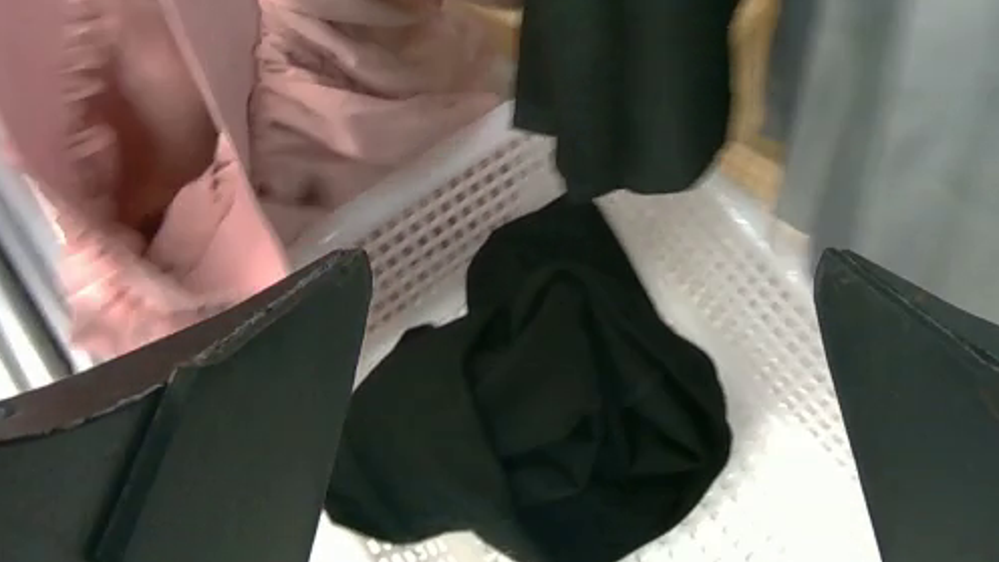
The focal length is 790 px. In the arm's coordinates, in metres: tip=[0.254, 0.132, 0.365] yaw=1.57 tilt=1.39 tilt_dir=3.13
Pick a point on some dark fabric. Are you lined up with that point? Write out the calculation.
Dark fabric: pixel (548, 424)
Where the gripper would land if it went straight down: (582, 482)
Offset right in the image ≈ -0.016 m
Offset up in the image ≈ 0.022 m
Image right, in the arm's axes = (cos(yaw), sin(yaw)) = (cos(1.57), sin(1.57)) = (0.001, 1.000)
Image up, in the arm's axes = (-sin(yaw), cos(yaw)) = (-1.000, 0.001)
Move = offset right * image right + offset up * image up = -0.016 * (0.001, 1.000) + 0.022 * (-1.000, 0.001) = (-0.022, -0.016) m
Target = tip + move = (0.254, 0.132) + (-0.022, -0.016) = (0.232, 0.116) m
Length of the move = sqrt((-0.022)^2 + (-0.016)^2) = 0.027 m
Lined up (within 0.02 m)? 0.027 >= 0.02, so no
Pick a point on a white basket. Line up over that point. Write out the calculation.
White basket: pixel (774, 558)
Where the gripper would land if it went straight down: (582, 482)
Offset right in the image ≈ 0.107 m
Offset up in the image ≈ -0.032 m
Image right, in the arm's axes = (cos(yaw), sin(yaw)) = (cos(1.57), sin(1.57)) = (0.001, 1.000)
Image up, in the arm's axes = (-sin(yaw), cos(yaw)) = (-1.000, 0.001)
Move = offset right * image right + offset up * image up = 0.107 * (0.001, 1.000) + (-0.032) * (-1.000, 0.001) = (0.032, 0.107) m
Target = tip + move = (0.254, 0.132) + (0.032, 0.107) = (0.286, 0.239) m
Length of the move = sqrt(0.032^2 + 0.107^2) = 0.112 m
Already lined up (within 0.02 m)? 0.112 >= 0.02, so no
